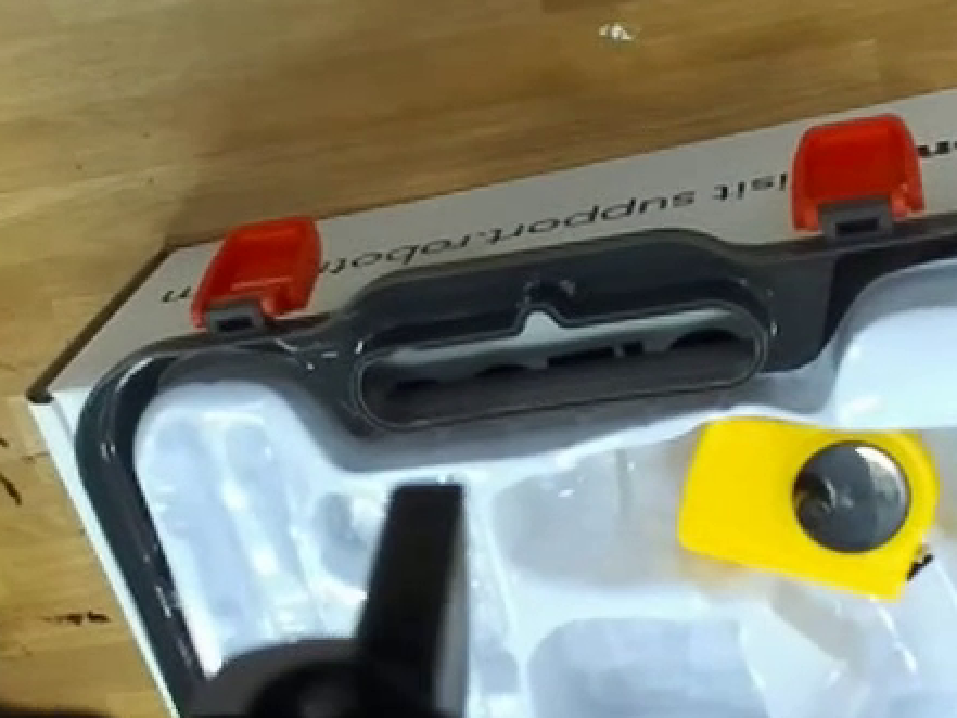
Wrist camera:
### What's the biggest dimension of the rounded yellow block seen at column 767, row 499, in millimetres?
I make the rounded yellow block seen at column 767, row 499 about 65 mm.

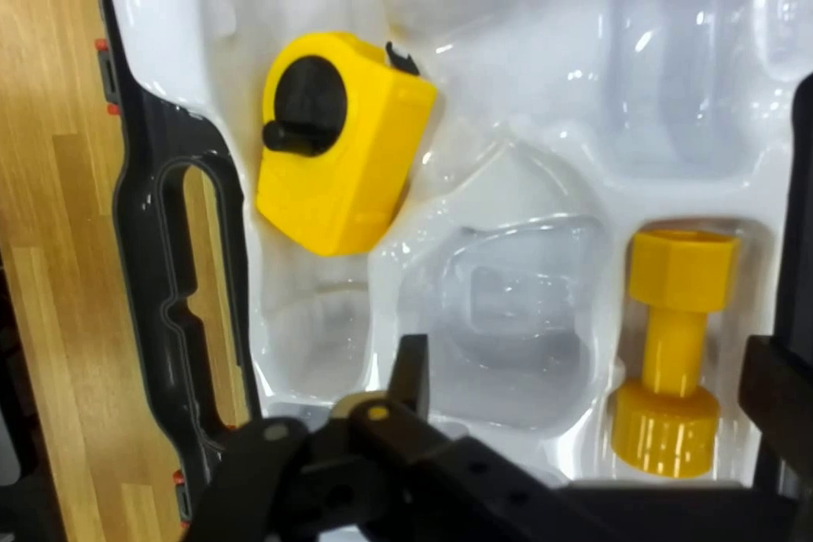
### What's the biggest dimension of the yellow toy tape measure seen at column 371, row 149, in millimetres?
I make the yellow toy tape measure seen at column 371, row 149 about 63 mm.

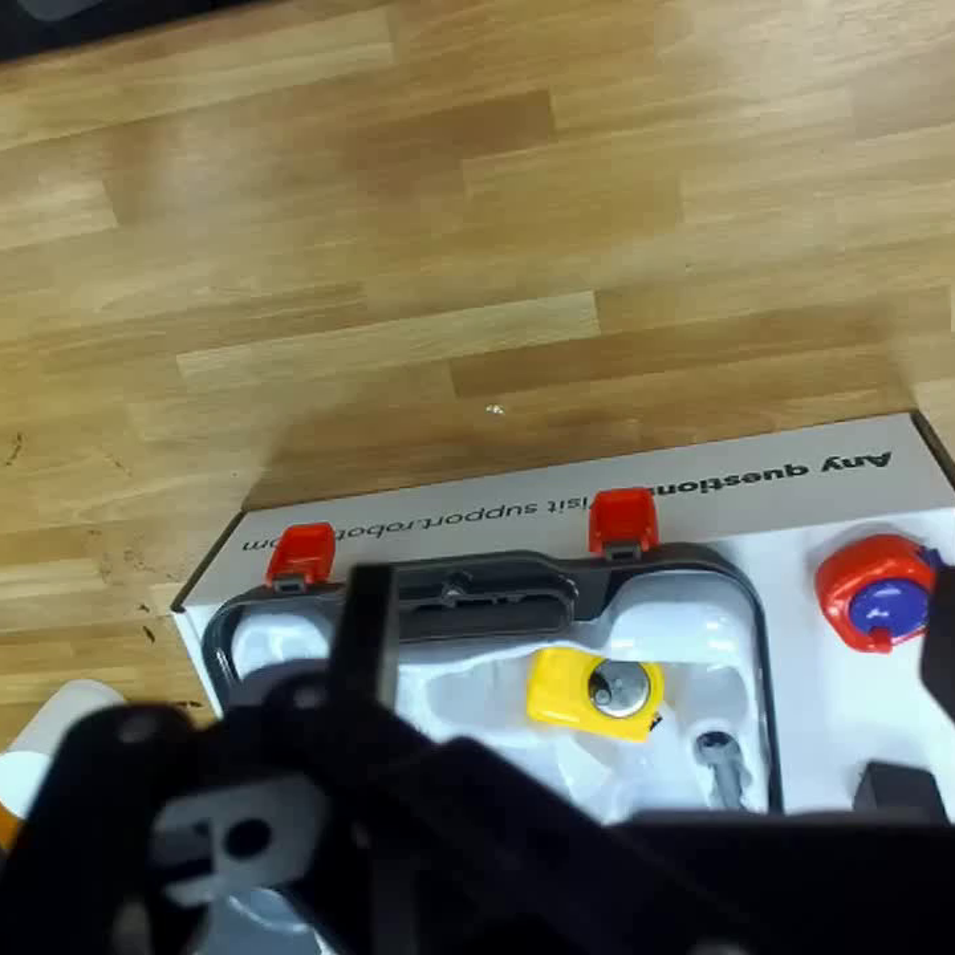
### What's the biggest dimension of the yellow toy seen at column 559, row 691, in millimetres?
I make the yellow toy seen at column 559, row 691 about 67 mm.

